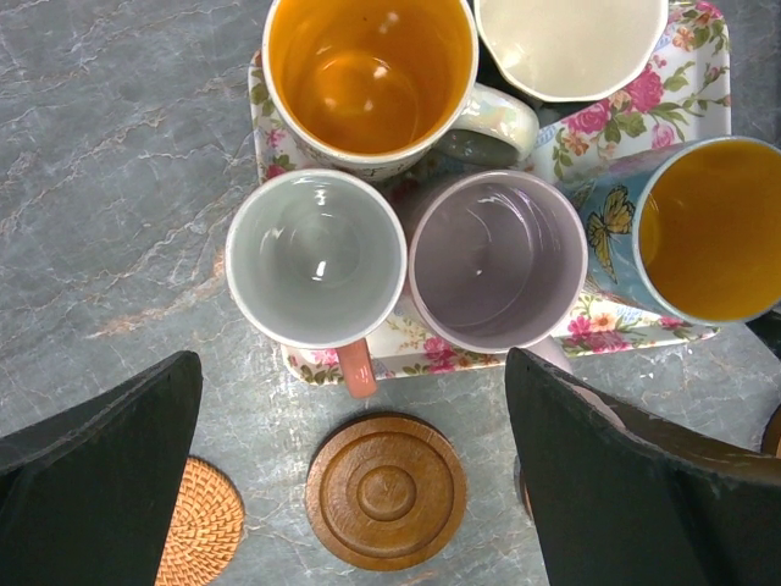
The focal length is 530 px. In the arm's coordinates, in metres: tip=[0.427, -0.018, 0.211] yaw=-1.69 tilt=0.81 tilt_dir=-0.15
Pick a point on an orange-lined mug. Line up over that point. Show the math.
Orange-lined mug: at (369, 60)
Going straight down, the gripper lands at: (346, 316)
Error right in the picture: about 0.016 m
Error up in the picture: about 0.145 m
Picture right, in the arm's axes = (cos(yaw), sin(yaw)) = (cos(-1.69), sin(-1.69)) = (-0.119, -0.993)
Picture up, in the arm's axes = (-sin(yaw), cos(yaw)) = (0.993, -0.119)
Move = error right * picture right + error up * picture up = 0.016 * (-0.119, -0.993) + 0.145 * (0.993, -0.119) = (0.142, -0.033) m
New position = tip + move = (0.427, -0.018) + (0.142, -0.033) = (0.569, -0.051) m
Length of the move = sqrt(0.142^2 + (-0.033)^2) = 0.146 m
Already lined up (within 0.02 m)? 0.146 >= 0.02, so no
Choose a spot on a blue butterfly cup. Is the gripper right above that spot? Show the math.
Blue butterfly cup: at (609, 194)
Going straight down, the gripper lands at: (346, 316)
Error right in the picture: about 0.132 m
Error up in the picture: about 0.059 m
Picture right, in the arm's axes = (cos(yaw), sin(yaw)) = (cos(-1.69), sin(-1.69)) = (-0.119, -0.993)
Picture up, in the arm's axes = (-sin(yaw), cos(yaw)) = (0.993, -0.119)
Move = error right * picture right + error up * picture up = 0.132 * (-0.119, -0.993) + 0.059 * (0.993, -0.119) = (0.043, -0.138) m
New position = tip + move = (0.427, -0.018) + (0.043, -0.138) = (0.470, -0.156) m
Length of the move = sqrt(0.043^2 + (-0.138)^2) = 0.145 m
Lined up (within 0.02 m)? 0.145 >= 0.02, so no
